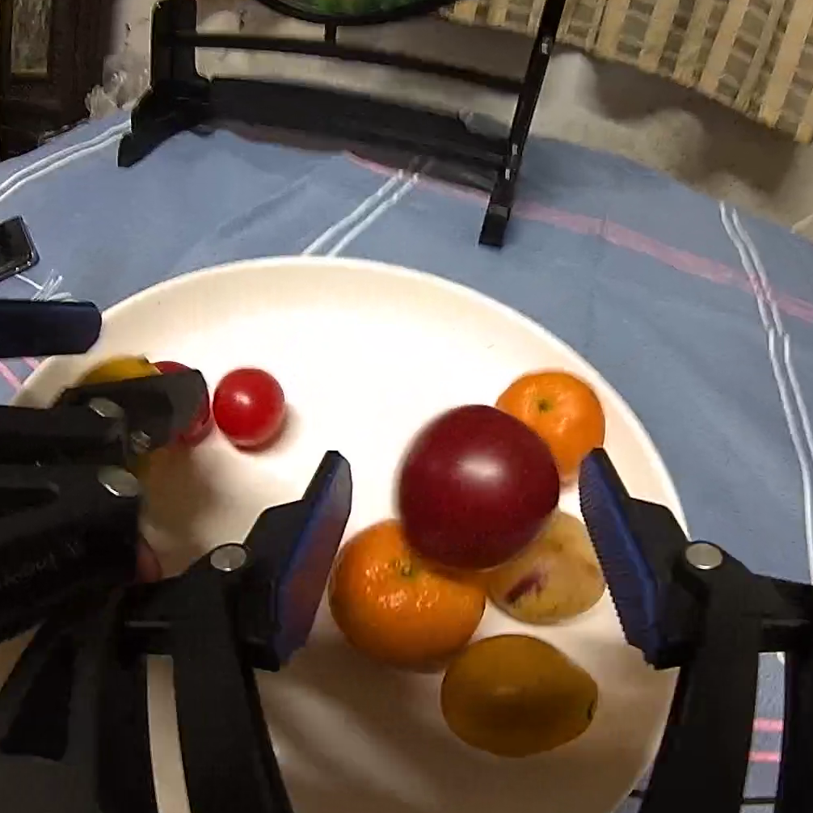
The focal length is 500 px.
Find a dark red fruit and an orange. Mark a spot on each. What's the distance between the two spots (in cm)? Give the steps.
Dark red fruit: at (478, 486), depth ≈ 10.5 cm
Orange: at (406, 595), depth ≈ 11.6 cm
Difference in the image plane ≈ 3.9 cm
Depth difference = 11.6 - 10.5 = 1.1 cm
Straight-line distance = √(difference in the image plane² + depth difference²) = √(3.9² + 1.1²) = 4.1 cm
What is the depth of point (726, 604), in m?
0.062
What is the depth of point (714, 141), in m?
0.864
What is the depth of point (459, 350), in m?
0.223
